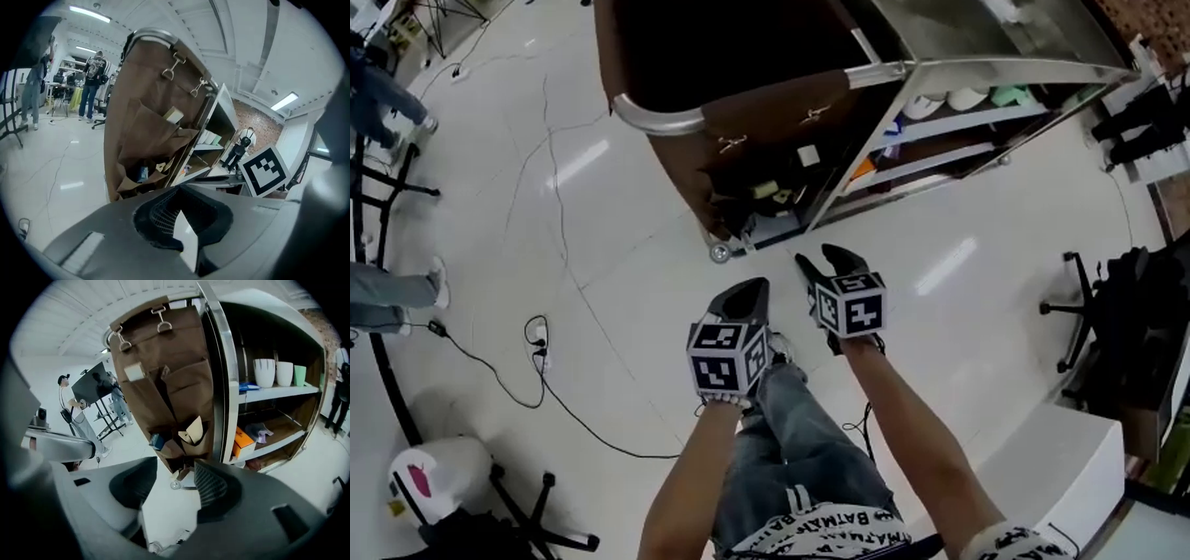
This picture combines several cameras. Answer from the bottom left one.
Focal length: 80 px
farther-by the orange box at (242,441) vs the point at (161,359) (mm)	121
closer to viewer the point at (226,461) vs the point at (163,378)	point at (163,378)
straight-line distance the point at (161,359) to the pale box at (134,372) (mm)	78
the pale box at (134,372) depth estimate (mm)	130
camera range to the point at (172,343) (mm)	146
